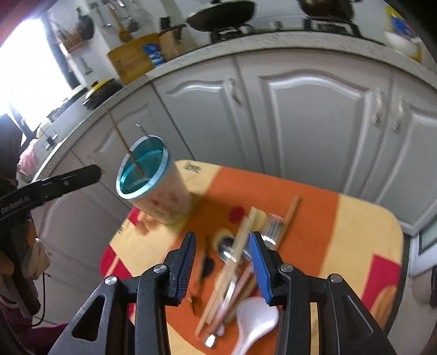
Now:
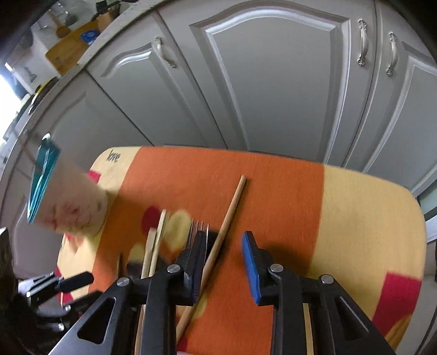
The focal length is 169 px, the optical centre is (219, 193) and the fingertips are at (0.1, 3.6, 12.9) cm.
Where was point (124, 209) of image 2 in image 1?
[210, 206]
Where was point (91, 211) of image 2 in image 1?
[182, 203]
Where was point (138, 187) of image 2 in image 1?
[221, 193]
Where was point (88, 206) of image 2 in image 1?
[182, 199]
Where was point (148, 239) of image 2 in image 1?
[243, 222]
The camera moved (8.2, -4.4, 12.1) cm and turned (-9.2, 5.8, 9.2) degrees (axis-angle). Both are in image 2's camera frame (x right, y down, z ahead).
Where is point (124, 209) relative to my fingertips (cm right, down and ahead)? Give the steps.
Same point in image 1: (210, 206)
Lens distortion: too large to triangulate
Depth ≈ 20.6 cm
Right of the camera ≈ -13.2 cm
Down from the camera ≈ 2.1 cm
From the fingertips = (right, down, depth) − fingertips = (-13.2, 2.1, 20.6) − (0.1, 3.6, 12.9) = (-13.3, -1.5, 7.7) cm
Would closing now pinch that exact spot? no
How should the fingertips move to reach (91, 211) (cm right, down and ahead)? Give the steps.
Same point in image 1: (182, 203)
Lens distortion: too large to triangulate
Depth ≈ 18.9 cm
Right of the camera ≈ -18.4 cm
Down from the camera ≈ 2.6 cm
From the fingertips = (right, down, depth) − fingertips = (-18.4, 2.6, 18.9) − (0.1, 3.6, 12.9) = (-18.5, -1.0, 6.0) cm
Would closing now pinch that exact spot? no
